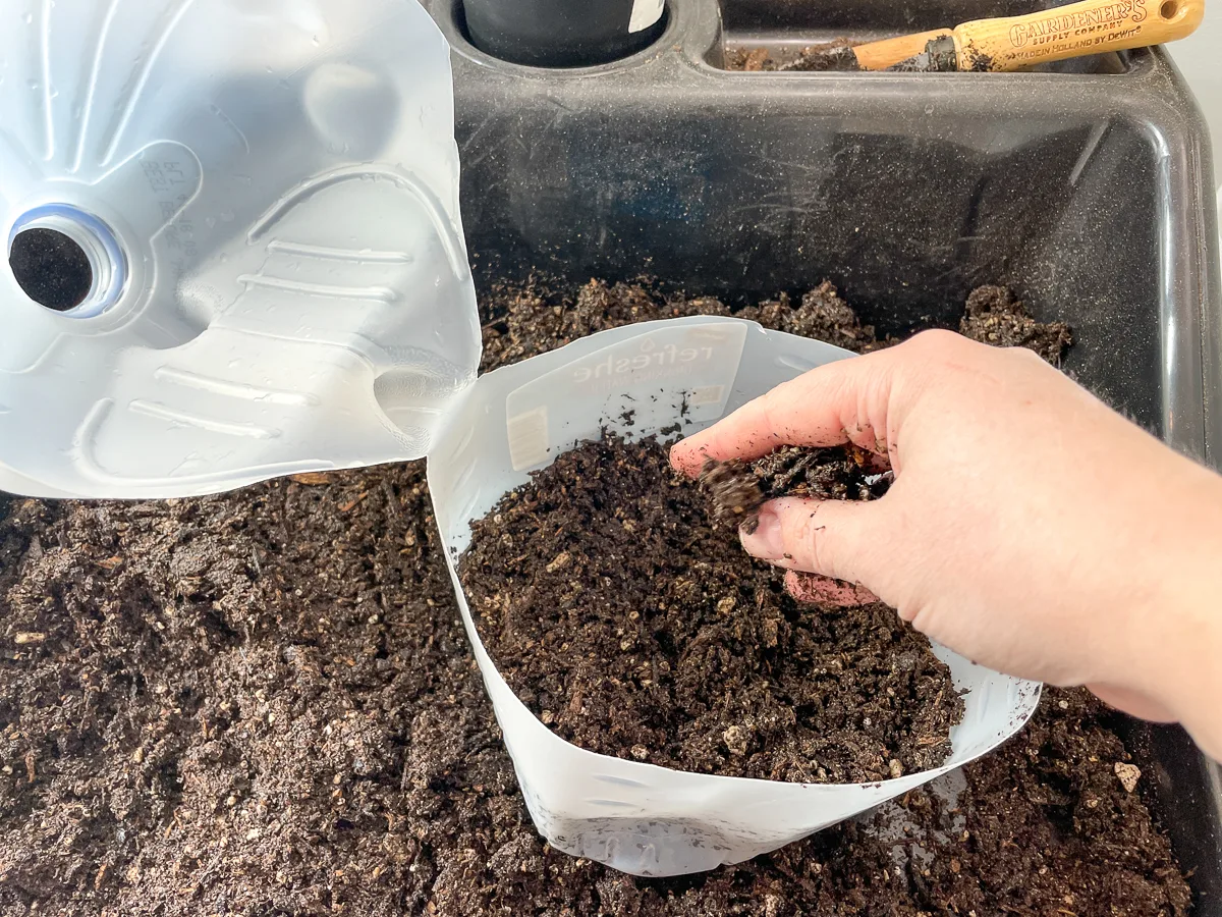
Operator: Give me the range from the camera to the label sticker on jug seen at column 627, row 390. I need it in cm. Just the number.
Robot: 36.0
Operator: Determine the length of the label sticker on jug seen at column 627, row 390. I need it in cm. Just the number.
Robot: 8.5
